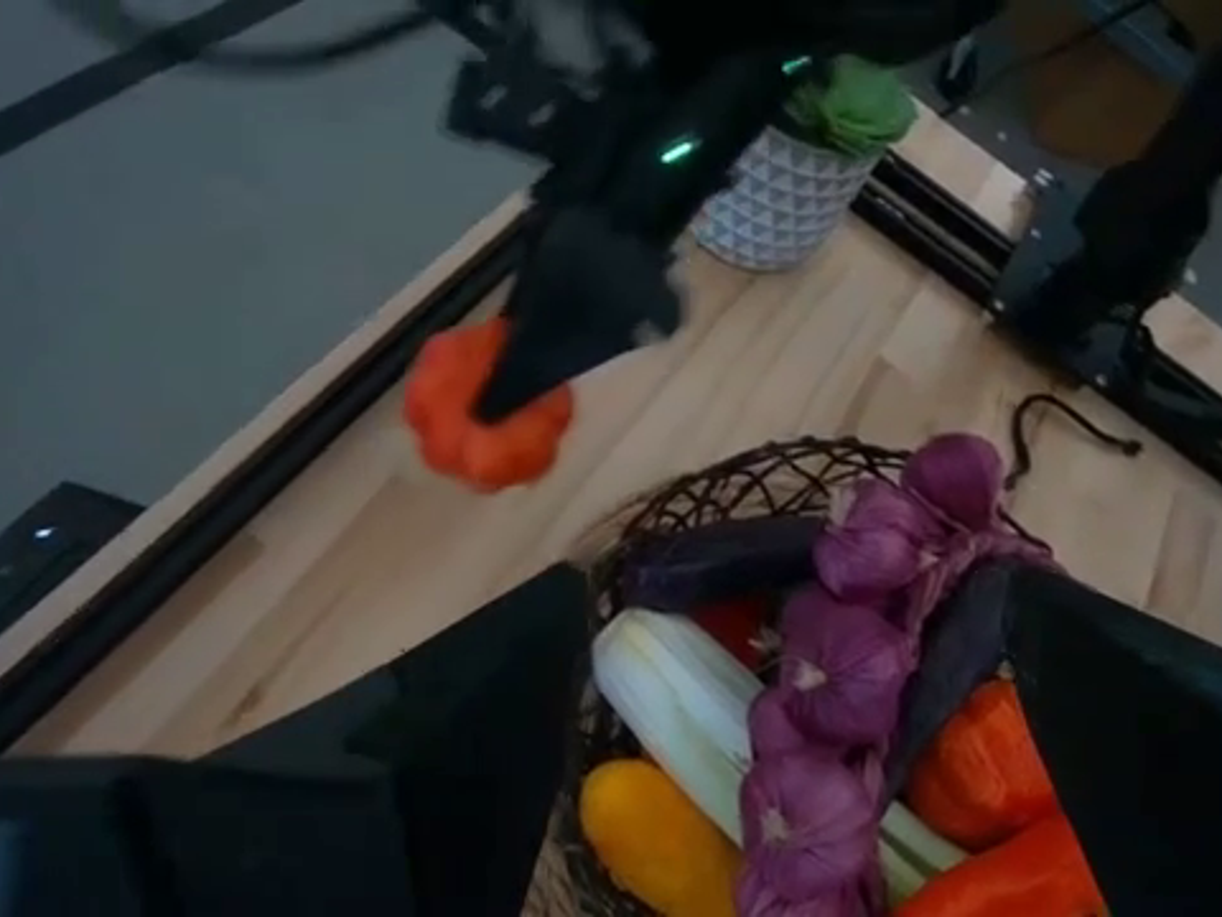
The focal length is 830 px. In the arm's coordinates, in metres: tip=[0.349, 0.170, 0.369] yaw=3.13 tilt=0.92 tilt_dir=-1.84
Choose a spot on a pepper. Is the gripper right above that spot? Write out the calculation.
Pepper: pixel (446, 413)
Where the gripper would land: (523, 856)
Offset right in the picture ~ -0.069 m
Offset up in the picture ~ 0.156 m
Picture right, in the arm's axes = (cos(yaw), sin(yaw)) = (cos(3.13), sin(3.13)) = (-1.000, 0.012)
Picture up, in the arm's axes = (-sin(yaw), cos(yaw)) = (-0.012, -1.000)
Move = offset right * picture right + offset up * picture up = -0.069 * (-1.000, 0.012) + 0.156 * (-0.012, -1.000) = (0.067, -0.157) m
Goal = tip + move = (0.349, 0.170) + (0.067, -0.157) = (0.416, 0.013) m
Length of the move = sqrt(0.067**2 + (-0.157)**2) = 0.171 m
Lined up (within 0.02 m)? 0.171 >= 0.02, so no
